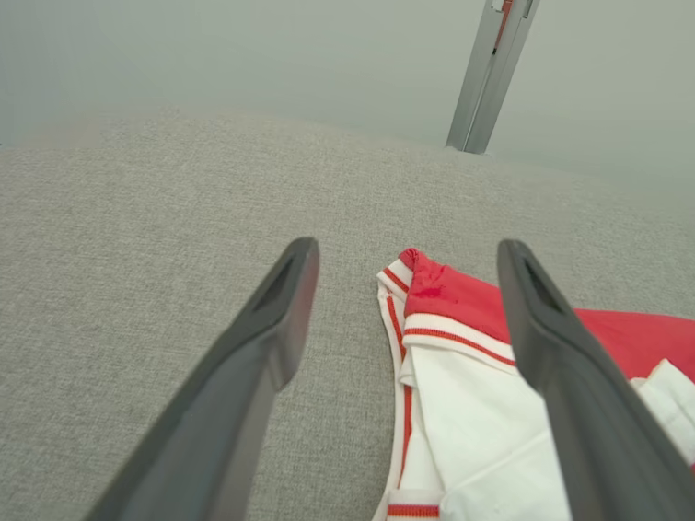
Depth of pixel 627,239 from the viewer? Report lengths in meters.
0.35 metres
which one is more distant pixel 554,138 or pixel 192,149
pixel 554,138
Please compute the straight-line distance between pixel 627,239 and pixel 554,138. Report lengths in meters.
0.45 metres
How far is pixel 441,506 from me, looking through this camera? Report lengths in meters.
0.16 metres
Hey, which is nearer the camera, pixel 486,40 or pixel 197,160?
pixel 197,160
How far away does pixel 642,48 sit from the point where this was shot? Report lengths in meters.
0.62 metres
